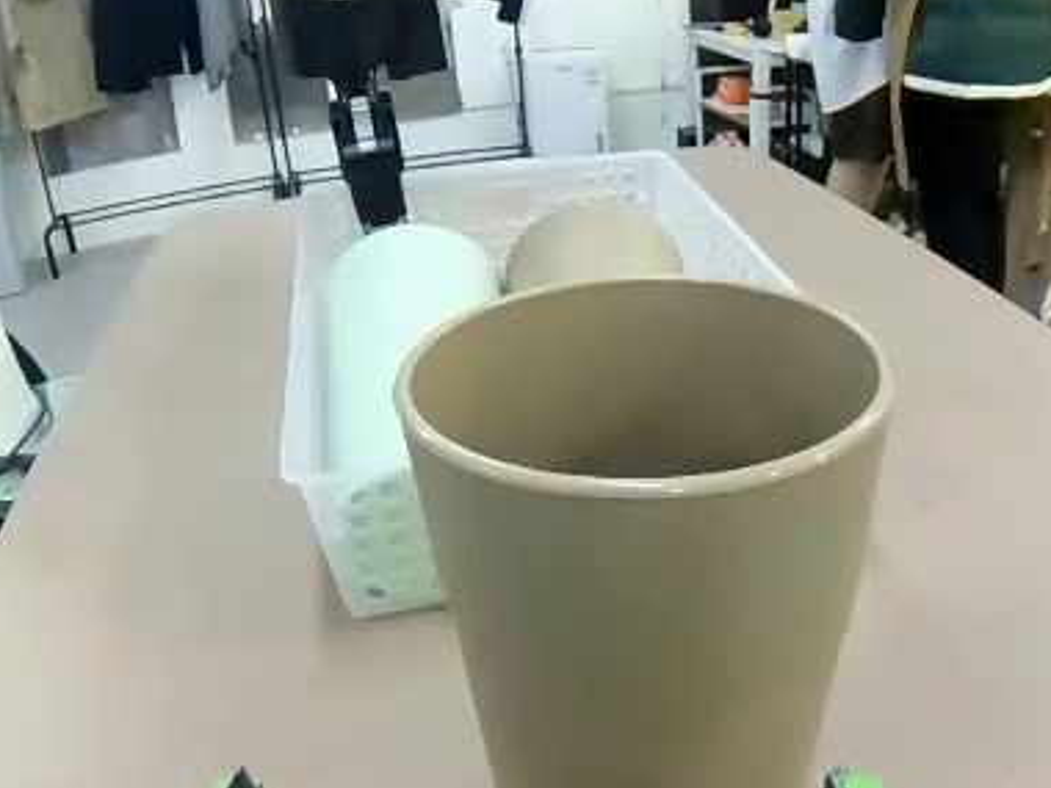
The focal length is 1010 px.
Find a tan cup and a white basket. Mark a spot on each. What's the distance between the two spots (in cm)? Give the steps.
Tan cup: pixel (629, 615), depth ≈ 14.8 cm
White basket: pixel (366, 510), depth ≈ 33.2 cm
Difference in the image plane ≈ 7.1 cm
Depth difference = 33.2 − 14.8 = 18.4 cm
Straight-line distance = √(difference in the image plane² + depth difference²) = √(7.1² + 18.4²) = 19.7 cm
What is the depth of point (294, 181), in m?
3.769
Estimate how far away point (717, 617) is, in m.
0.148
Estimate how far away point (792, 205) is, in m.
0.772
